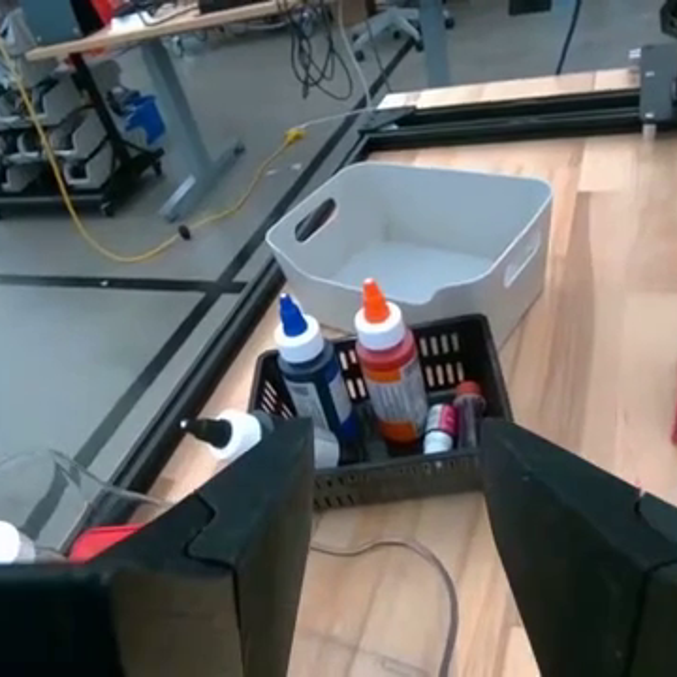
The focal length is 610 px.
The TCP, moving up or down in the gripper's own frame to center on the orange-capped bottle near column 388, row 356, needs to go 7.0 cm down.
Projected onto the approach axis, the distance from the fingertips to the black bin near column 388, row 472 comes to 20.1 cm.
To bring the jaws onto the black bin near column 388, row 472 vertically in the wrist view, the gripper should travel 13.0 cm down.
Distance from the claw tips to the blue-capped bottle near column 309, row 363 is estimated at 25.0 cm.
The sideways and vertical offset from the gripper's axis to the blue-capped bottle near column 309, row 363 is 3.2 cm left and 7.8 cm down.
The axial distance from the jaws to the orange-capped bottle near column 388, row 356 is 22.9 cm.
